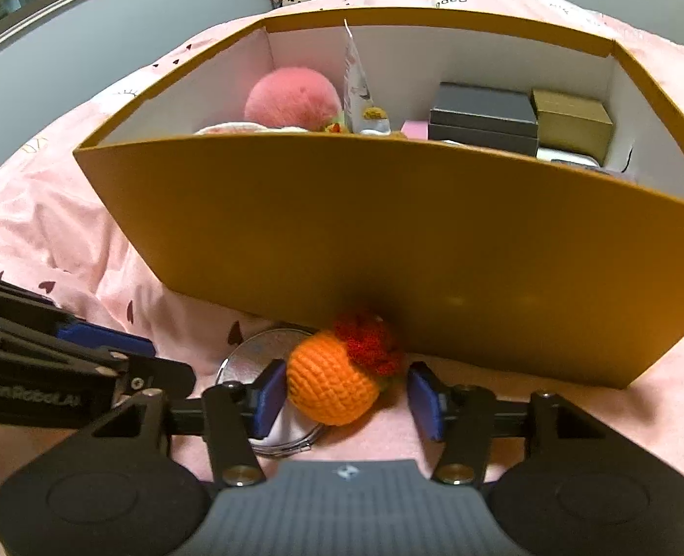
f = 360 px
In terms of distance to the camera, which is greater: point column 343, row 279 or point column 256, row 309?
Point column 256, row 309.
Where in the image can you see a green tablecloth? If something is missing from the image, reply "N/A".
N/A
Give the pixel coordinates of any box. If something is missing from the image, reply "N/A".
column 405, row 247
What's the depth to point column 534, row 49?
About 0.20 metres.
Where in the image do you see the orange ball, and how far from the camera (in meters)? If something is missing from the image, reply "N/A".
column 332, row 384, 0.13 metres
